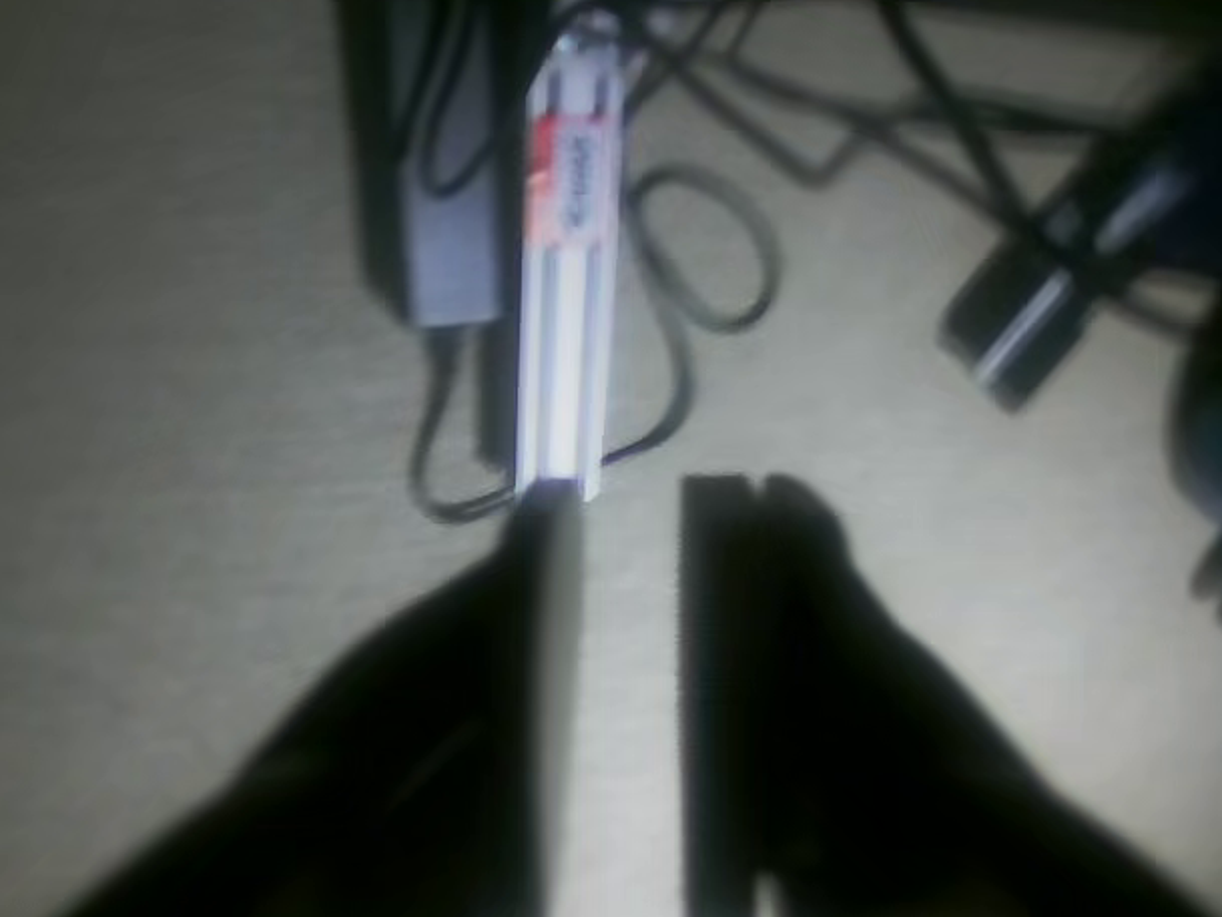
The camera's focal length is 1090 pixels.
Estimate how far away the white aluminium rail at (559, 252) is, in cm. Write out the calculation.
Physical size ≈ 6.4 cm
Opposite edges: (517, 251), (616, 255)
Size in pixels = √((616 - 517)² + (255 - 251)²) = 99 px
Depth = focal length · physical size / size in pixels = 1090 · 6.4 / 99 = 70.5 cm
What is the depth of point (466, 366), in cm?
73.5
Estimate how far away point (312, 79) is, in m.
0.622
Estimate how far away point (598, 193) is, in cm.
67.1
